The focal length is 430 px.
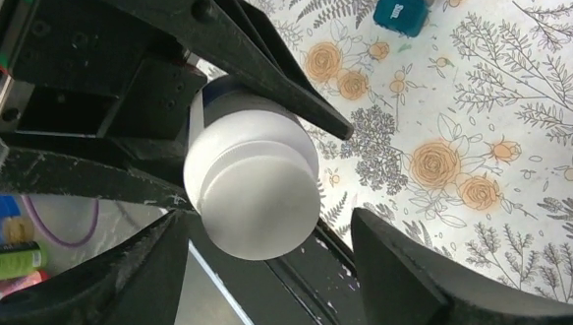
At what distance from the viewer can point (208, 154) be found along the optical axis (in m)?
0.139

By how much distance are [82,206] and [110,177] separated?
0.489m

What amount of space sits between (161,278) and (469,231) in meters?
0.307

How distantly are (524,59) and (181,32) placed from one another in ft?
0.972

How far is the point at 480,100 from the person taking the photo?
0.352m

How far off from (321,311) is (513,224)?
0.612ft

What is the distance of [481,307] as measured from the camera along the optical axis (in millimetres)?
61

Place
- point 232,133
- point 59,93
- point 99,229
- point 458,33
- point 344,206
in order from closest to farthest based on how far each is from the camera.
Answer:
point 232,133, point 59,93, point 458,33, point 344,206, point 99,229

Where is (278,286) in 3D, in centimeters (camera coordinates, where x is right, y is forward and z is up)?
(-0.8, 43.2, -12.5)

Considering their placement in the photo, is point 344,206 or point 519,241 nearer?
point 519,241

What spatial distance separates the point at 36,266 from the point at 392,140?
0.555m

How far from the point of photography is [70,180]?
157 mm

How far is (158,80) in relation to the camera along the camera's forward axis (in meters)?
0.187

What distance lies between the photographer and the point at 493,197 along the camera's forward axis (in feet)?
1.130

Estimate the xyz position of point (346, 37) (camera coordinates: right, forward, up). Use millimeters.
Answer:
(58, 413, 120)

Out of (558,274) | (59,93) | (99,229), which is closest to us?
(59,93)

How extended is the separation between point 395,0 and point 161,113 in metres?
0.252

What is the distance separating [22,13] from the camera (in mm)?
131

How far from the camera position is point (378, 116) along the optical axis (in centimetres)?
39.4

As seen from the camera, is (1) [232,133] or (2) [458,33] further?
(2) [458,33]

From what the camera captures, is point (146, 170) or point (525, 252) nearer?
point (146, 170)

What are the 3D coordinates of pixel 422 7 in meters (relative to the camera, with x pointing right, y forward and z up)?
(0.113, 0.358, 0.129)

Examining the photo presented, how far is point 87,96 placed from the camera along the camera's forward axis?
0.568 feet
